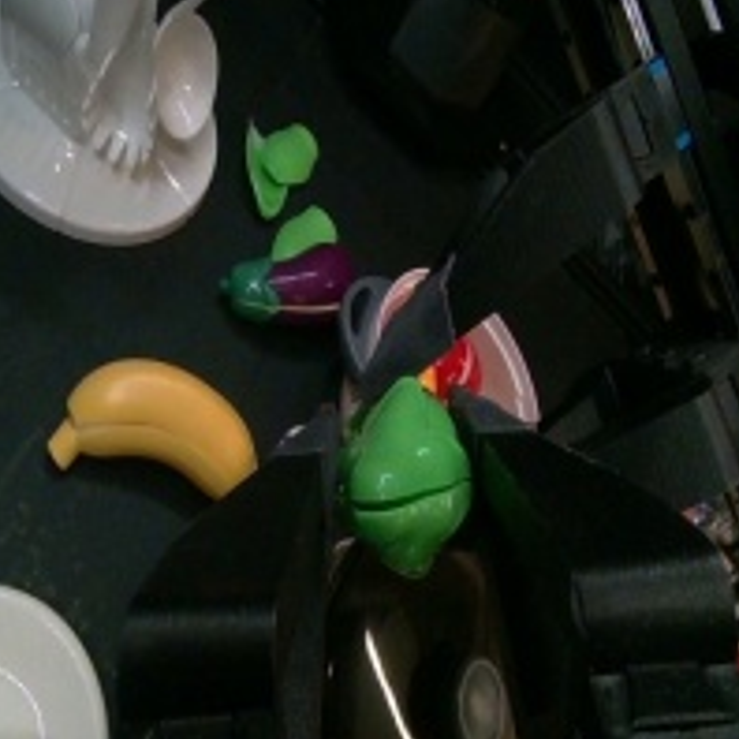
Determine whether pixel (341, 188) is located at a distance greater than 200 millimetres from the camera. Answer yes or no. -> Yes.
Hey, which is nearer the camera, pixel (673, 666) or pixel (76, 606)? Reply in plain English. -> Pixel (673, 666), it seems.
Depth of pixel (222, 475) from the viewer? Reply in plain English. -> Around 260 millimetres.
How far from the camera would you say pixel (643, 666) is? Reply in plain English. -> Roughly 72 millimetres.
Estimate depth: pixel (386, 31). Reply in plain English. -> It's 416 millimetres away.
